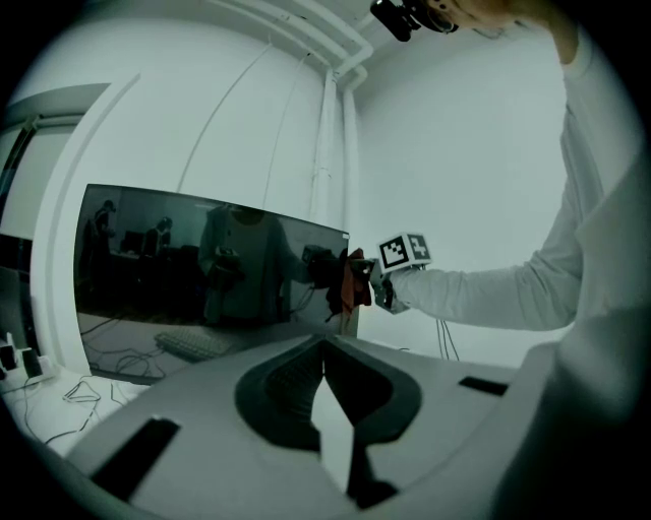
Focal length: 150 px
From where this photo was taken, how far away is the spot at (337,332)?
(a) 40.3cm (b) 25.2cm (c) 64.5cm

(a) 40.3cm

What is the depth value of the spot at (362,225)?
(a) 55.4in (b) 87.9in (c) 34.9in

(c) 34.9in

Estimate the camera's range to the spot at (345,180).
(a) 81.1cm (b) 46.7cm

(a) 81.1cm

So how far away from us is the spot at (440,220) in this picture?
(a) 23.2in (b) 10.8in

(a) 23.2in

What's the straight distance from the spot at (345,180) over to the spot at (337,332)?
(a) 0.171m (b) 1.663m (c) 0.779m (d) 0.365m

(c) 0.779m

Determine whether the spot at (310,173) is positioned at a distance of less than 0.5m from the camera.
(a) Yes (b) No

(b) No

